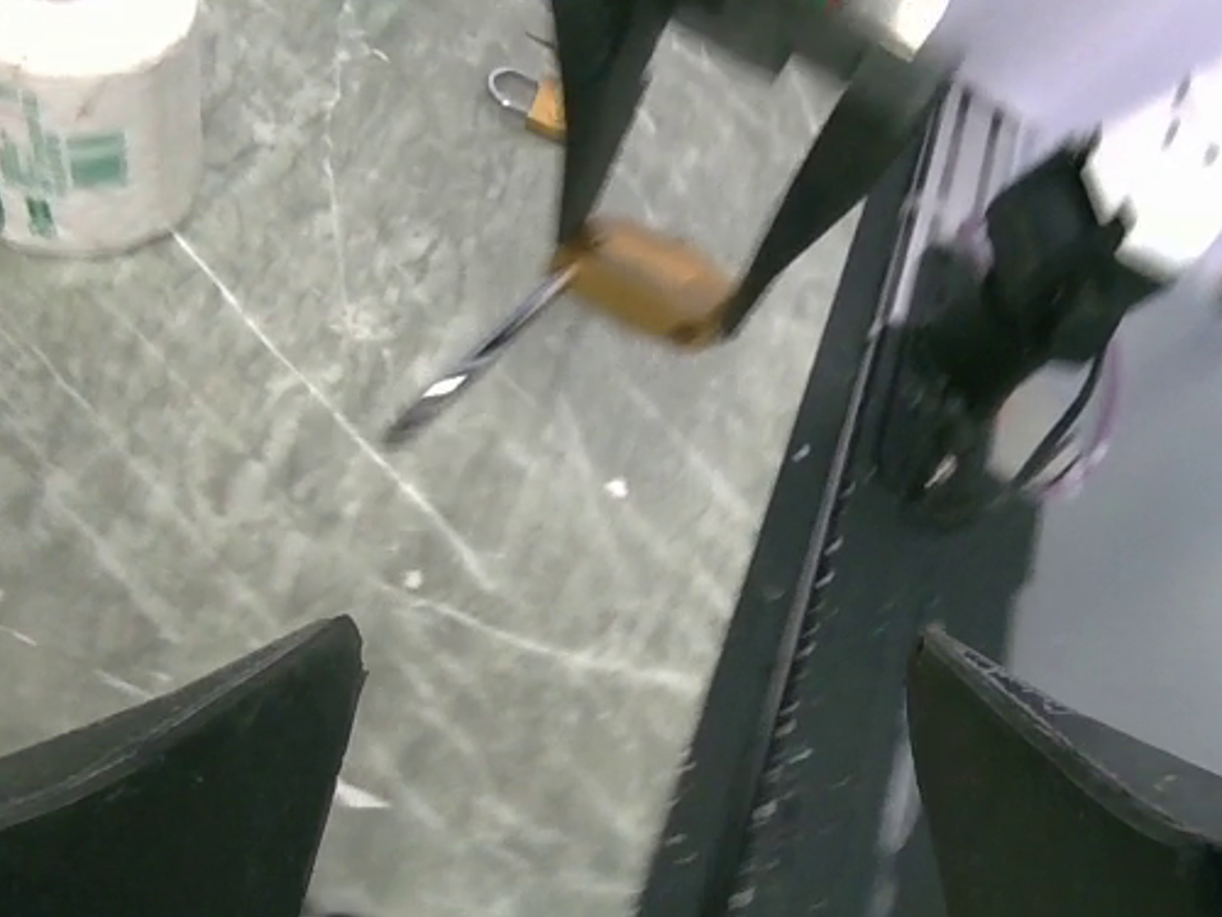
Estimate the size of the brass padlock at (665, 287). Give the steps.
True size: about 5.4 cm
Opposite edges: (563, 247), (722, 310)
Size in pixels = sqrt((722 - 563)^2 + (310 - 247)^2) = 171 px
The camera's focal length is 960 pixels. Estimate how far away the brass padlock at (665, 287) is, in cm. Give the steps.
Depth = focal length * true size / size in pixels = 960 * 5.4 / 171 = 30.3 cm
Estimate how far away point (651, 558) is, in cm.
43.7
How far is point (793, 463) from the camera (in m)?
0.501
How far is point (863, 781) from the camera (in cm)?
43.4
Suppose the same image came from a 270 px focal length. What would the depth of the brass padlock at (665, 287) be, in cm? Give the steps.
Depth = focal length * true size / size in pixels = 270 * 5.4 / 171 = 8.5 cm
